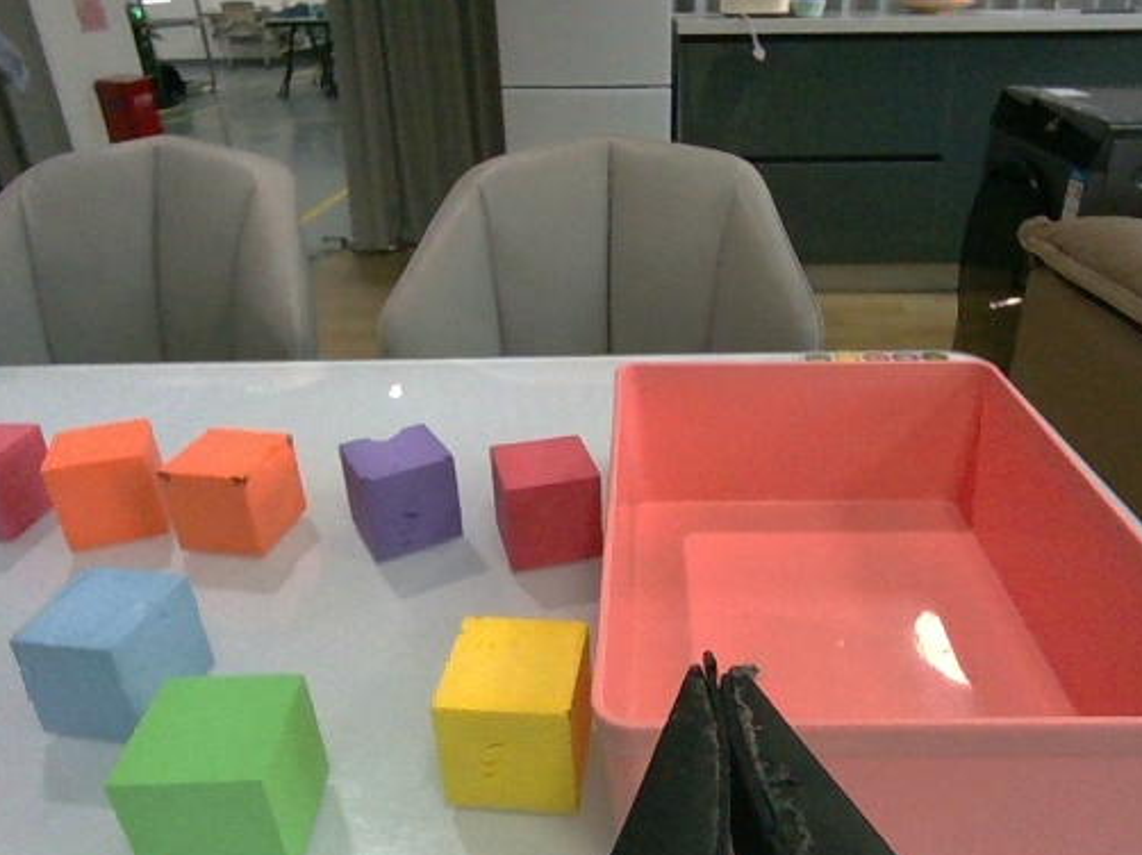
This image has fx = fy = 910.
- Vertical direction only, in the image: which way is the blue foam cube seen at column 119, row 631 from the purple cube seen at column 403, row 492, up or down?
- Down
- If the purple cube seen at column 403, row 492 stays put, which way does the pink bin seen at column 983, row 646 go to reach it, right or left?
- Left
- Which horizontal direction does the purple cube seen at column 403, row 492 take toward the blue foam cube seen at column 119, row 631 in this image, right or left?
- Left
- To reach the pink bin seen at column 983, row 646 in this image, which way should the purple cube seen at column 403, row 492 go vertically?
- Down
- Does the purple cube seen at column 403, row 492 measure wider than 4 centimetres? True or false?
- True
